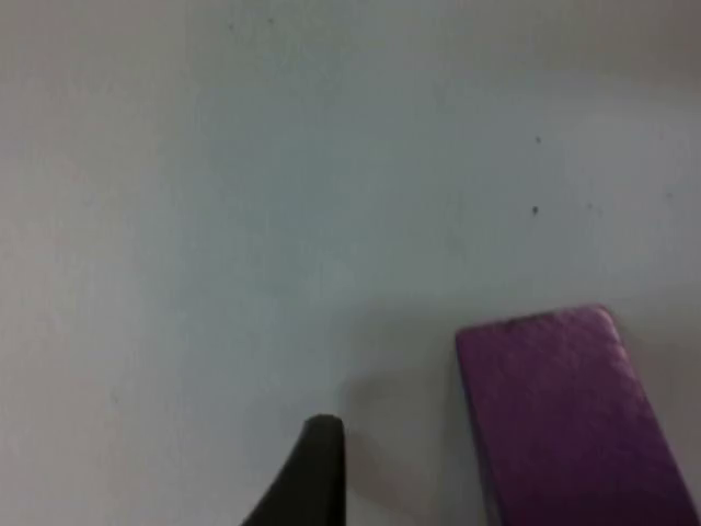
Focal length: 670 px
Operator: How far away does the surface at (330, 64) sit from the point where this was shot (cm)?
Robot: 12.3 centimetres
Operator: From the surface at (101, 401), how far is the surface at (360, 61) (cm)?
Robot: 8.3 centimetres
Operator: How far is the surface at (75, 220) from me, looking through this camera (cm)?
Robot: 12.7 centimetres
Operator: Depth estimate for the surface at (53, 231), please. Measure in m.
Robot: 0.127 metres
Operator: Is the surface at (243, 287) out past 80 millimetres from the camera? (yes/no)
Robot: yes
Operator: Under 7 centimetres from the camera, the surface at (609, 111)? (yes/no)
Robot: no
